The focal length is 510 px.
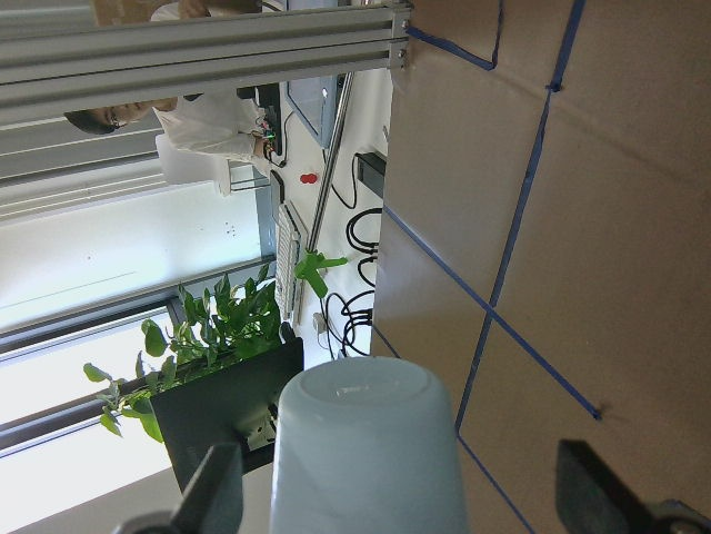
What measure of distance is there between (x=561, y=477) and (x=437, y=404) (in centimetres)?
4.0

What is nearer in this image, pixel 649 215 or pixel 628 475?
pixel 649 215

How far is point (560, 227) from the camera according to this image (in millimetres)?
461

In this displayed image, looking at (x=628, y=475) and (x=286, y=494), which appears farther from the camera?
(x=628, y=475)

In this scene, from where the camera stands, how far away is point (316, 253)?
1.030 m

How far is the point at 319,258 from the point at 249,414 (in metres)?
0.382

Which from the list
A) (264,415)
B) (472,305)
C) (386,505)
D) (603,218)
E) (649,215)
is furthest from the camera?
(264,415)

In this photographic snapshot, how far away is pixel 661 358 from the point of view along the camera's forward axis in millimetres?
406

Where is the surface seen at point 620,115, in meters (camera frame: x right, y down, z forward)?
(0.191, -0.110, 0.379)

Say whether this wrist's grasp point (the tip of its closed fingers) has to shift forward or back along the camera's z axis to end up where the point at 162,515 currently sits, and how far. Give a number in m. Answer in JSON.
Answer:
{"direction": "back", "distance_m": 0.048}

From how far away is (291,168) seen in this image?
123.6 centimetres

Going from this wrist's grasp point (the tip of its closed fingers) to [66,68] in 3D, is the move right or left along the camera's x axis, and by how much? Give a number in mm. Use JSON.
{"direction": "left", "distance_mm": 257}

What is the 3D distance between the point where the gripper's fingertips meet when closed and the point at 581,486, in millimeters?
54

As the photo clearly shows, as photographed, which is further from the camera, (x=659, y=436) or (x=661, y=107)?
(x=659, y=436)

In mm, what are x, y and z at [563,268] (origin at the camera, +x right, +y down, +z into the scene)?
(185, 4, 470)

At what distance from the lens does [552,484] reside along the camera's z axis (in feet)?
1.887

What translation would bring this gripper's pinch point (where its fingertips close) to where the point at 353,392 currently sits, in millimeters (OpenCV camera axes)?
(-13, -19, 4)

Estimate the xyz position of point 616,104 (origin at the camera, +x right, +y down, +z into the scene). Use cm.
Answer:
(18.8, -11.8, 37.9)

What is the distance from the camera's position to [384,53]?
1.845ft

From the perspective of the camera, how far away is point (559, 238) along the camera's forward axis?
1.523 feet

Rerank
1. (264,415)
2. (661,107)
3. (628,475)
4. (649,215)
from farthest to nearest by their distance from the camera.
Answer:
(264,415) → (628,475) → (649,215) → (661,107)

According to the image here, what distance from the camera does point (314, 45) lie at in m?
0.518

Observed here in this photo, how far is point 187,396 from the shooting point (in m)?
0.997

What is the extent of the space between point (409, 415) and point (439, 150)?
0.472m

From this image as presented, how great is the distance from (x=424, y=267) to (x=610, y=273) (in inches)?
11.34

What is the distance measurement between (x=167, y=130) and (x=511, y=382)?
1334mm

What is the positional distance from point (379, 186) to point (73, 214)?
3.117 meters
